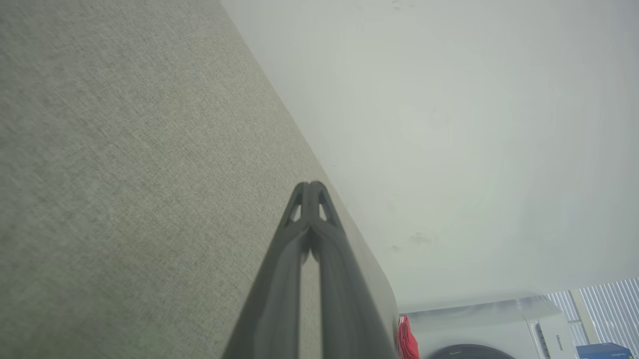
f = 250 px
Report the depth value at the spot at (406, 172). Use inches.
about 28.5 inches
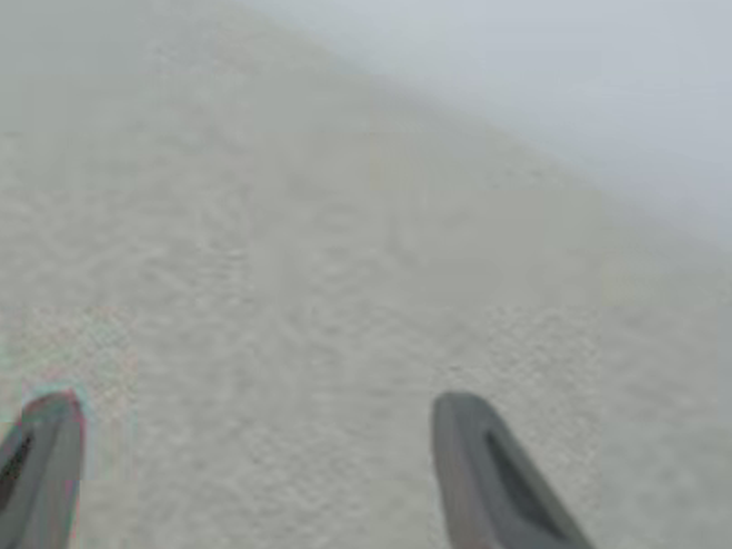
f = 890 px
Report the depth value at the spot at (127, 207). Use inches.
about 12.9 inches
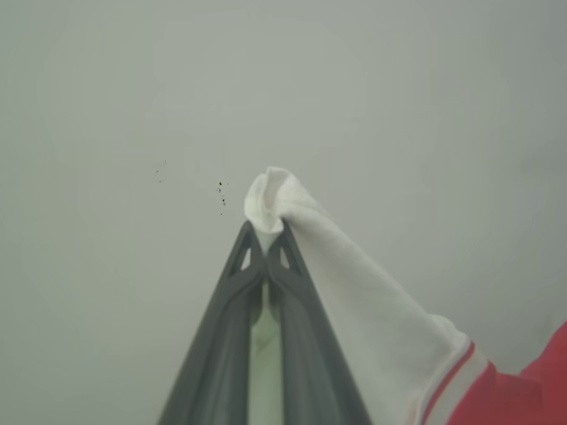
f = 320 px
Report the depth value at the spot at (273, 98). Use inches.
about 19.0 inches
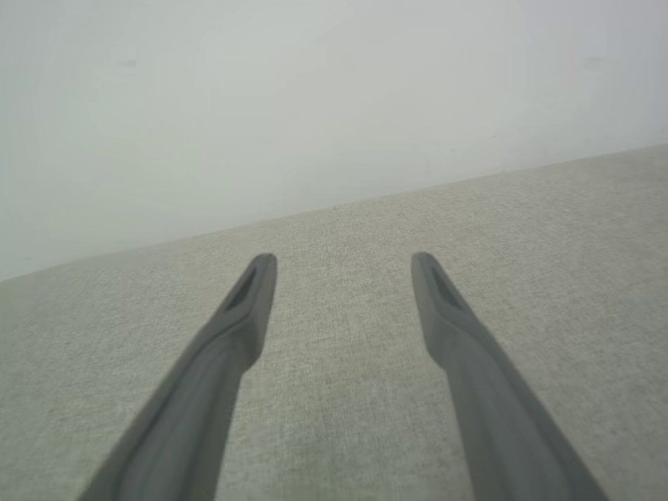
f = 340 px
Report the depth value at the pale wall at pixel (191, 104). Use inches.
about 17.8 inches
